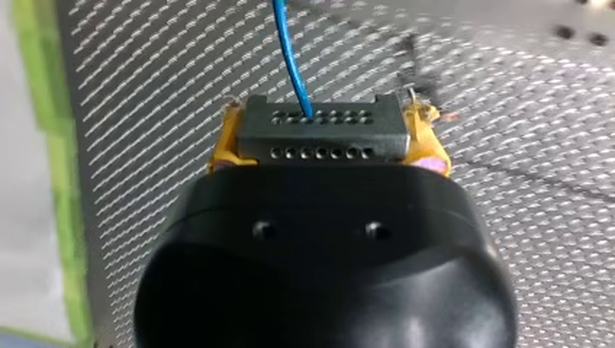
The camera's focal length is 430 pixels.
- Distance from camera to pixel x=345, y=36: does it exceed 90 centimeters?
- no
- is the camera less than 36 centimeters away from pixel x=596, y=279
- no
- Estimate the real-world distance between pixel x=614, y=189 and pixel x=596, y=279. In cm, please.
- 13.0 centimeters
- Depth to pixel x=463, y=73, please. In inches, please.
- 16.7 inches
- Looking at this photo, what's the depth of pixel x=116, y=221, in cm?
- 60.7 centimeters
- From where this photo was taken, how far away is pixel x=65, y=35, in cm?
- 47.5 centimeters
